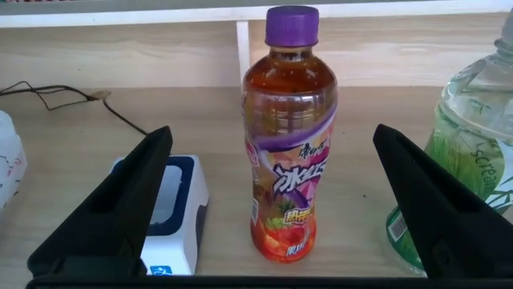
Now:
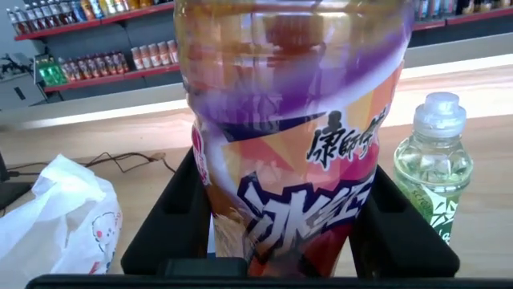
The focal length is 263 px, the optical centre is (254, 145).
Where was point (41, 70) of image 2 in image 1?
out of view
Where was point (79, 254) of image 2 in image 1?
out of view
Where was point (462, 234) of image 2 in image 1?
hidden
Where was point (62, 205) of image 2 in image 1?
out of view
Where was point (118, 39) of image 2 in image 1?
out of view
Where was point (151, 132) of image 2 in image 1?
[92, 62]
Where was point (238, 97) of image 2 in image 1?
moved
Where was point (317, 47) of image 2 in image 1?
moved
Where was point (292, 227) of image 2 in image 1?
moved
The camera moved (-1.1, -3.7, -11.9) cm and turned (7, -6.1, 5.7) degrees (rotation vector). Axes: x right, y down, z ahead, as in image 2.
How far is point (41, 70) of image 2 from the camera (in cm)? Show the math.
Same point in image 1: out of view, so can't triangulate
Estimated depth ~ 200.0 cm
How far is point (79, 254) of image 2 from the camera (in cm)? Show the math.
Same point in image 1: out of view, so can't triangulate
Estimated depth ~ 37.9 cm
